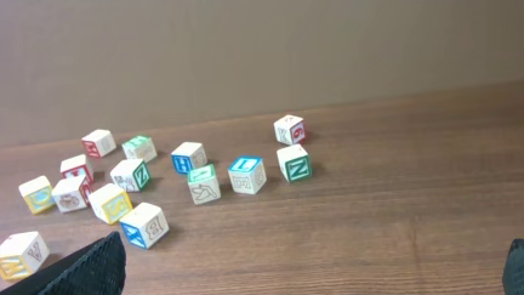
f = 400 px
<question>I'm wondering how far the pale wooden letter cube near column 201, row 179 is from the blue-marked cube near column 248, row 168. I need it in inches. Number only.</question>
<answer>2</answer>
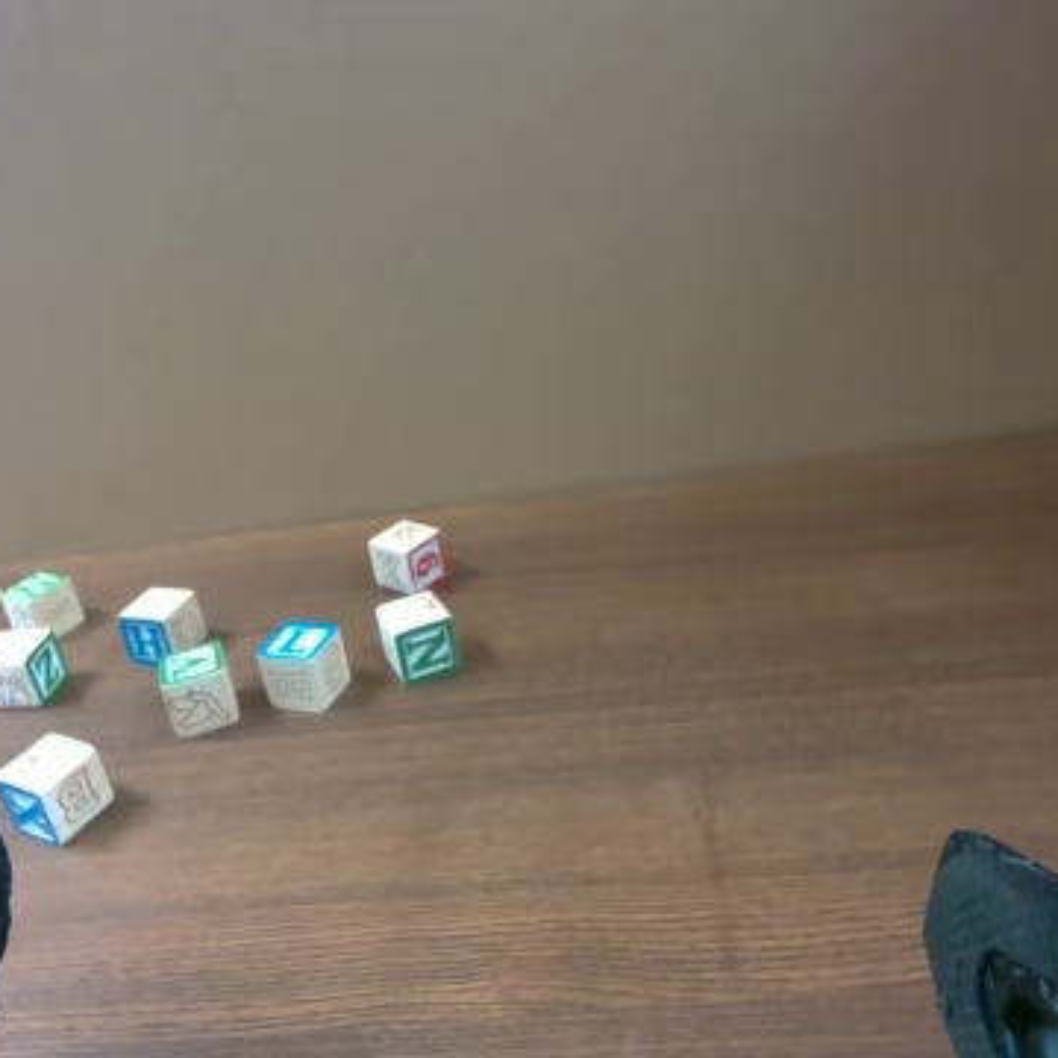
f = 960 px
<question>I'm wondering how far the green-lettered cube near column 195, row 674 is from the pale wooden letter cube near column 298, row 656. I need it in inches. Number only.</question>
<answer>2</answer>
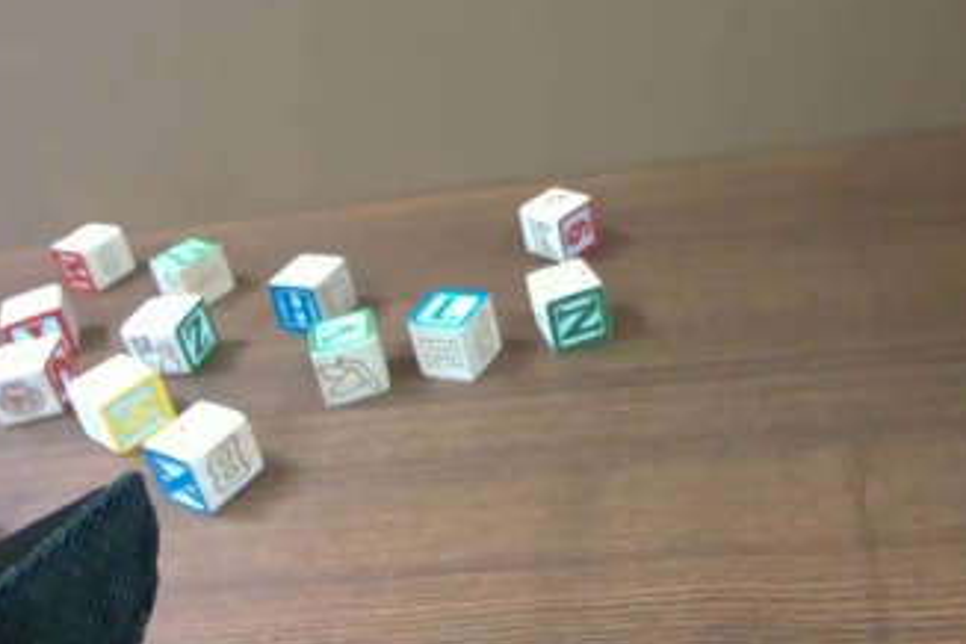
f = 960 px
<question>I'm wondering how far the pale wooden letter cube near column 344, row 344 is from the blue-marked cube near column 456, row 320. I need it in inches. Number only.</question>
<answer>2</answer>
